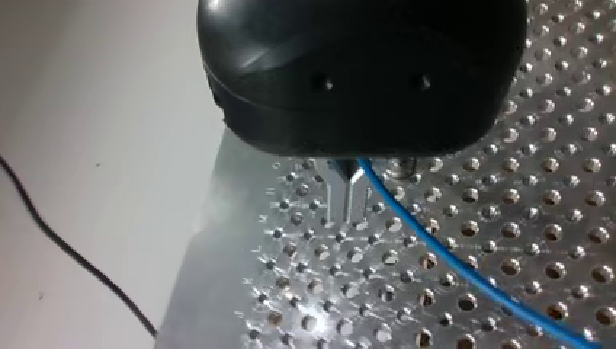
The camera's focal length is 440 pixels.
[request] i need the depth for the spot at pixel <465, 227>
Give it in meters. A rough figure will do. Answer in a sentence.
[reply] The spot at pixel <465, 227> lies at roughly 0.24m from the camera.
[request] Along the viewing direction, how far away is the spot at pixel <350, 291> (meters)? A rough figure will do. Answer in a sentence.
[reply] The distance from the camera to the spot at pixel <350, 291> is 0.24m.
[request] Tell me the distance from the viewpoint to the spot at pixel <269, 245>. Give it in meters. A rough figure will do. Answer in a sentence.
[reply] The spot at pixel <269, 245> lies at roughly 0.27m from the camera.
[request] Find the depth of the spot at pixel <438, 192>. Give it in meters. A rough figure will do. Answer in a sentence.
[reply] The estimated depth of the spot at pixel <438, 192> from the camera is 0.26m.
[request] At what distance from the camera does the spot at pixel <417, 326> appear (meters)? A rough figure will do. Answer in a sentence.
[reply] The distance between the camera and the spot at pixel <417, 326> comes out to 0.22m.
[request] Depth reading at the spot at pixel <494, 233> (meters)? A rough figure will do. Answer in a sentence.
[reply] The estimated depth of the spot at pixel <494, 233> from the camera is 0.23m.
[request] dist the spot at pixel <438, 192> to the spot at pixel <417, 326> (meters)? A rough figure will do. Answer in a sentence.
[reply] From the spot at pixel <438, 192> to the spot at pixel <417, 326> it is 0.08m.
